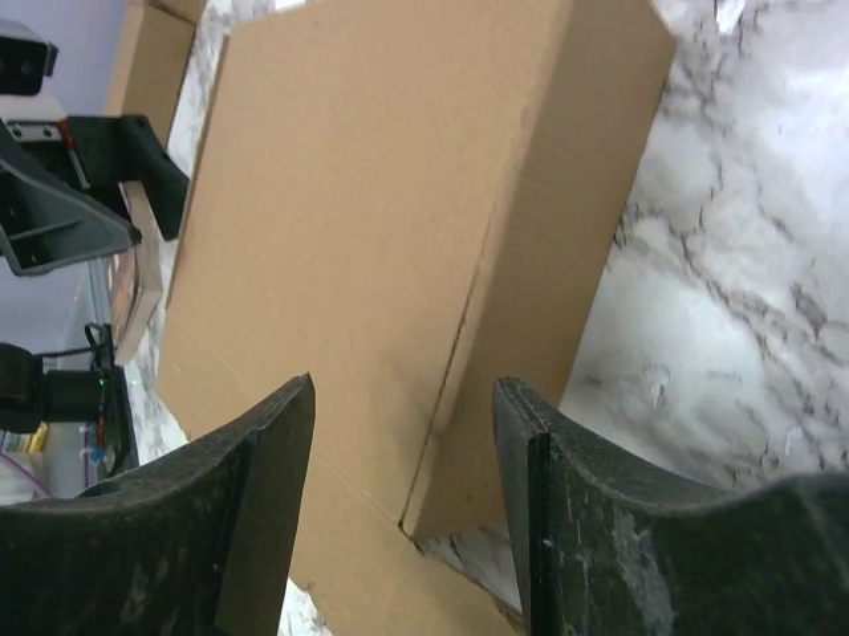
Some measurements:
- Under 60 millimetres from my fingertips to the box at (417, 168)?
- nope
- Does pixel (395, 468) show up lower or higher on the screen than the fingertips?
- lower
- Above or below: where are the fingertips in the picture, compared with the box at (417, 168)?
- below
